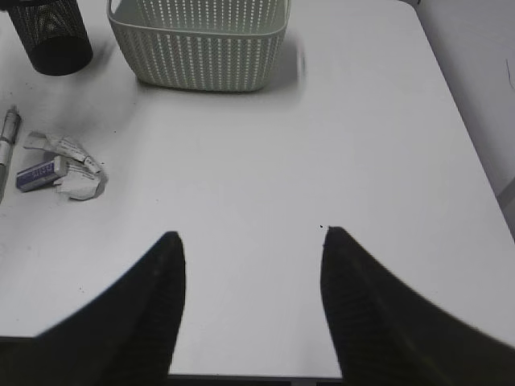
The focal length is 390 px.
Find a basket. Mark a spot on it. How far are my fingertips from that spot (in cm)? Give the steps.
Where the fingertips would meet: at (255, 261), depth ≈ 12.1 cm
Basket: at (202, 56), depth ≈ 44.1 cm
Ahead = object depth - fingertip depth = 44.1 - 12.1 = 32.0 cm
Right of the fingertips ≈ -6.2 cm
Down from the fingertips ≈ -16.1 cm
Total distance = √(ahead² + right² + down²) = √(32.0² + (-6.2)² + (-16.1)²) = 36.4 cm
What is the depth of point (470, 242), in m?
0.38
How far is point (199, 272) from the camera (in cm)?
34.6
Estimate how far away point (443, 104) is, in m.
0.50
